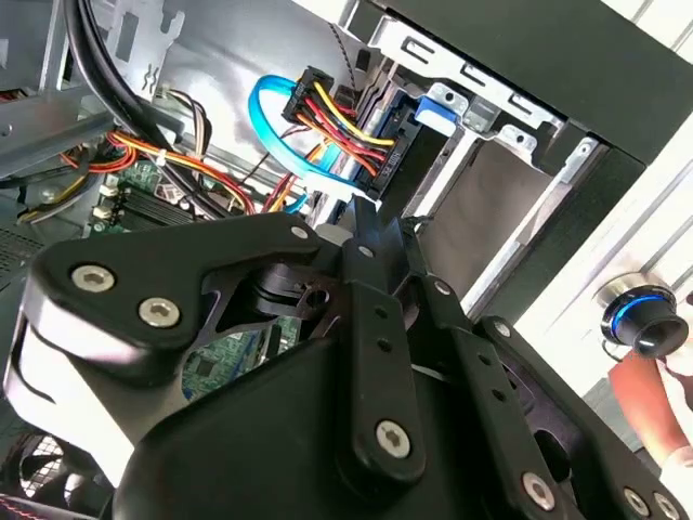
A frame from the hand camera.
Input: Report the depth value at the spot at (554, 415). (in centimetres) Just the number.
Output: 9.5
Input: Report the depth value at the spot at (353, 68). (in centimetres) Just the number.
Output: 31.3
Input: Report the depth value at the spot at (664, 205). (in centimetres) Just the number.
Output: 36.6
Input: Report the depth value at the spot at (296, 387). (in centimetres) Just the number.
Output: 7.4
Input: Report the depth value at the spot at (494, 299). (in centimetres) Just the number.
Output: 19.9
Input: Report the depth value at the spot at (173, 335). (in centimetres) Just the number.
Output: 6.7
